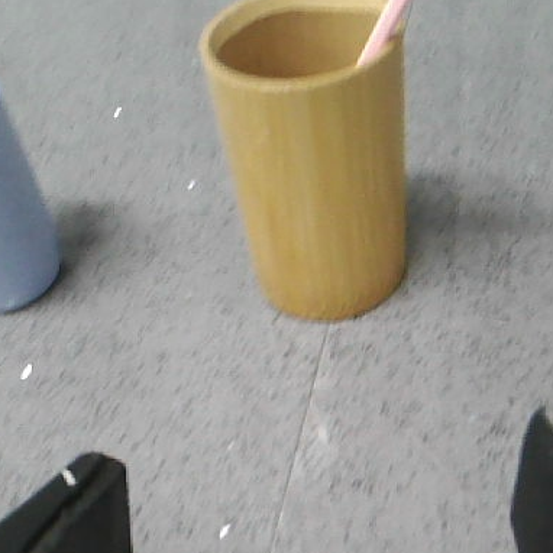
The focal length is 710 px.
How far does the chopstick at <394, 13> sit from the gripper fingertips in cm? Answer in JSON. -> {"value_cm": 19.8}
